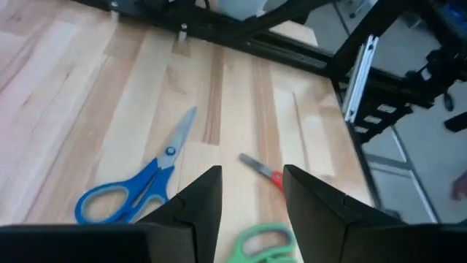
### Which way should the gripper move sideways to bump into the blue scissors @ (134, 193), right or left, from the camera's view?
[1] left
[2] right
1

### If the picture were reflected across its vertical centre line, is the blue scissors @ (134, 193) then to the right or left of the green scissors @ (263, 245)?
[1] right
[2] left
1

